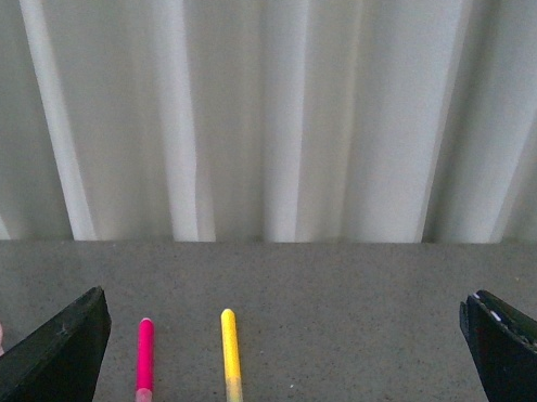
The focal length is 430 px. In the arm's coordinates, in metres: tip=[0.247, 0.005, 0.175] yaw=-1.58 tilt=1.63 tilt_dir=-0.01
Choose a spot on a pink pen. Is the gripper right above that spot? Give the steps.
Pink pen: at (144, 368)
Spot straight below the gripper: below the picture
Offset right in the picture ≈ -0.116 m
Offset up in the picture ≈ 0.230 m
Picture right, in the arm's axes = (cos(yaw), sin(yaw)) = (cos(-1.58), sin(-1.58)) = (-0.009, -1.000)
Picture up, in the arm's axes = (-sin(yaw), cos(yaw)) = (1.000, -0.009)
Move = offset right × picture right + offset up × picture up = -0.116 × (-0.009, -1.000) + 0.230 × (1.000, -0.009) = (0.231, 0.114) m
Goal = tip + move = (0.247, 0.005) + (0.231, 0.114) = (0.478, 0.119) m
Length of the move = √(0.231² + 0.114²) = 0.258 m
Lined up (within 0.02 m)? 0.258 ≥ 0.02, so no
